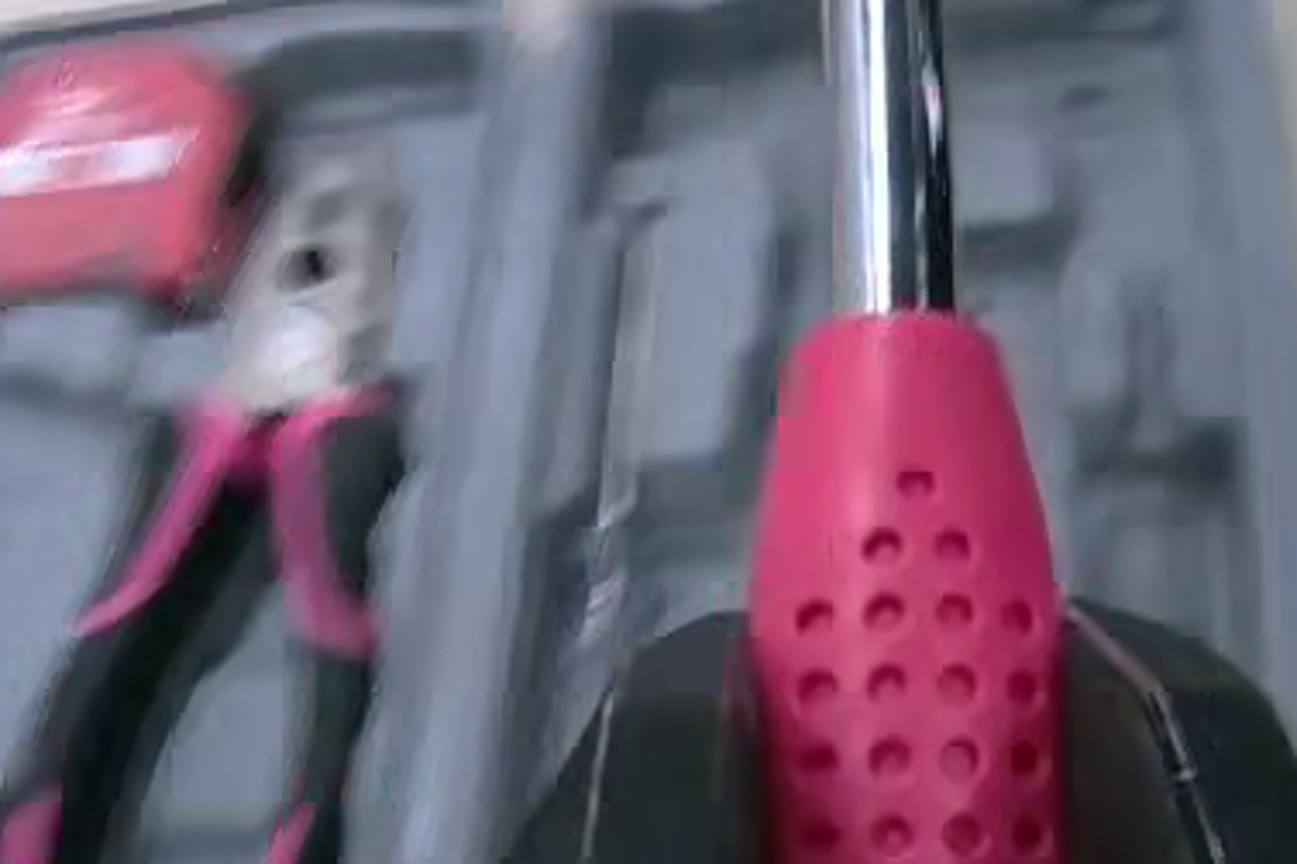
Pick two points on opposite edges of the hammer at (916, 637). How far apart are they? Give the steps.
Physical size ≈ 2.0 cm
Opposite edges: (751, 642), (1057, 633)
Size in the image = √((1057 - 751)² + (642 - 633)²) = 306 px
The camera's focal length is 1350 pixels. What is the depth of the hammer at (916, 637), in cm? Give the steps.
Depth = focal length · physical size / size in the image = 1350 · 2.0 / 306 = 8.8 cm
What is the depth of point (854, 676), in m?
0.08
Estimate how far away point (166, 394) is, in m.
0.23
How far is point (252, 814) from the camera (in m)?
0.20
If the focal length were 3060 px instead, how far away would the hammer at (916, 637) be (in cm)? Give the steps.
Depth = focal length · physical size / size in the image = 3060 · 2.0 / 306 = 20.0 cm
